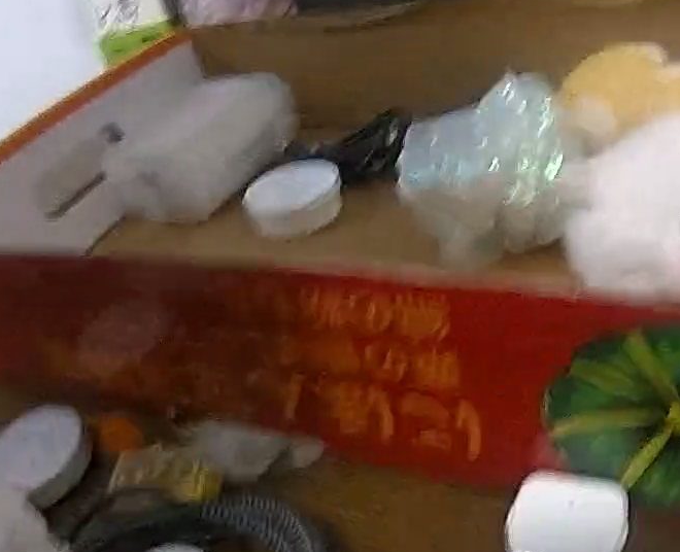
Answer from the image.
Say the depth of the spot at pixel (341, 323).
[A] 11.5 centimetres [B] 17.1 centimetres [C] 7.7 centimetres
[B]
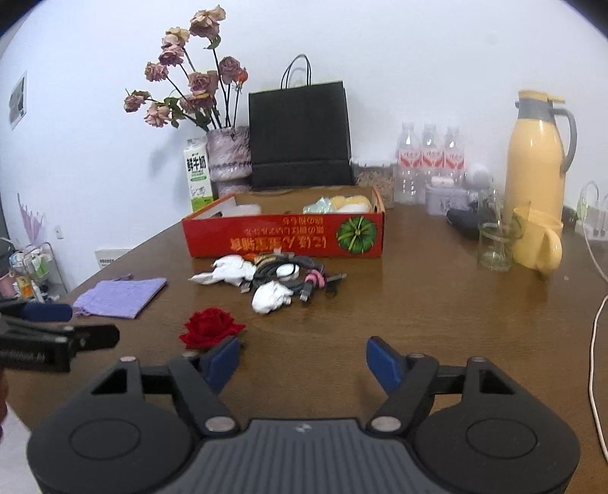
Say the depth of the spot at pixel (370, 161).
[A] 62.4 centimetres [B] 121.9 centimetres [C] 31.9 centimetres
[A]
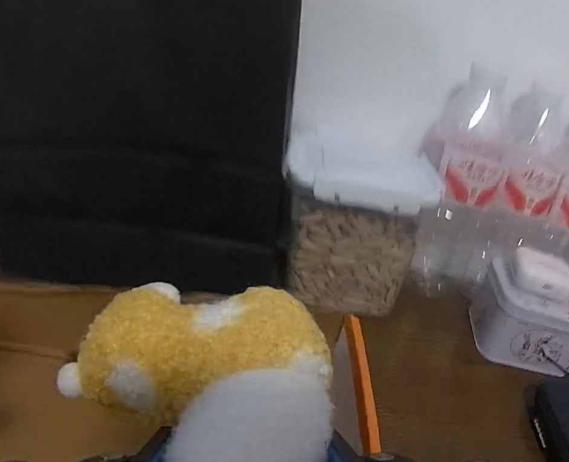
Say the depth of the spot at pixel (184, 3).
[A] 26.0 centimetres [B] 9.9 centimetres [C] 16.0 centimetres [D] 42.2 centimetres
[A]
